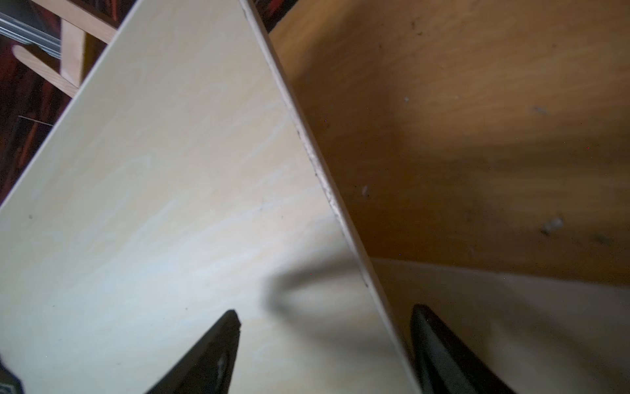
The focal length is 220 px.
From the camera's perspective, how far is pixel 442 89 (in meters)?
0.152

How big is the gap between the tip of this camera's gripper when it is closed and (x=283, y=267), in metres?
0.032

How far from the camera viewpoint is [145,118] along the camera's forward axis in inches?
5.00

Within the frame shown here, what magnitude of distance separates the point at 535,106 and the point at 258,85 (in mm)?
140

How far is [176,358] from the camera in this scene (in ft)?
0.473

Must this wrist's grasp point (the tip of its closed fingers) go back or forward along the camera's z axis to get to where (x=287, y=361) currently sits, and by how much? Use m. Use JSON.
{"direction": "forward", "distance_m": 0.027}

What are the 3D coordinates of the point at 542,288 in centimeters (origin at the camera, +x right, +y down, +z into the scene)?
(9.9, 3.8, 9.6)

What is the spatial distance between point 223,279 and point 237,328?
0.106ft

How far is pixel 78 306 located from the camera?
174 mm

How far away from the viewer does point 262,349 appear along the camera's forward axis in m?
0.125

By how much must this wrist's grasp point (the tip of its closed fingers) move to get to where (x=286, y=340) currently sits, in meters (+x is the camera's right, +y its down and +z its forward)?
(-0.021, 0.022, 0.025)

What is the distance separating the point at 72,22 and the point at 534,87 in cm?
33.9

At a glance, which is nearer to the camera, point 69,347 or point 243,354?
point 243,354

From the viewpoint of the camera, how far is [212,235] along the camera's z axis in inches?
4.74

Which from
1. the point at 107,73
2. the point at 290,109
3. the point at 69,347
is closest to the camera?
the point at 290,109

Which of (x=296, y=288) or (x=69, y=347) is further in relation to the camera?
(x=69, y=347)

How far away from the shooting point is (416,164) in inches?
6.05

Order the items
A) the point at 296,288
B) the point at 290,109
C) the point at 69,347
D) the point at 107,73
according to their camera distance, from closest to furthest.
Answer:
the point at 290,109
the point at 296,288
the point at 107,73
the point at 69,347

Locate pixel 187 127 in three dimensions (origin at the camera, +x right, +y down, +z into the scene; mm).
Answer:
(-69, -34, 118)

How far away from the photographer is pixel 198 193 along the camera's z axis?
0.394 ft

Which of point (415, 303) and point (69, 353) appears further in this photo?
point (69, 353)

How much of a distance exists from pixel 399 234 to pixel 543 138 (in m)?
0.086

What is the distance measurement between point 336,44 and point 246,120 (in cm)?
20.6

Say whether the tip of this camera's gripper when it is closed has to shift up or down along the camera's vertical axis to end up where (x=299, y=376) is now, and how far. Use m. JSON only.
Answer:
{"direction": "down", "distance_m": 0.041}

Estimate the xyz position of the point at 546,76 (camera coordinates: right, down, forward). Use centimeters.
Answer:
(11.9, -5.7, 11.3)

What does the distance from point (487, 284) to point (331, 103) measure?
0.650 feet

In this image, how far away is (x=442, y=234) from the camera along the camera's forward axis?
13.2cm
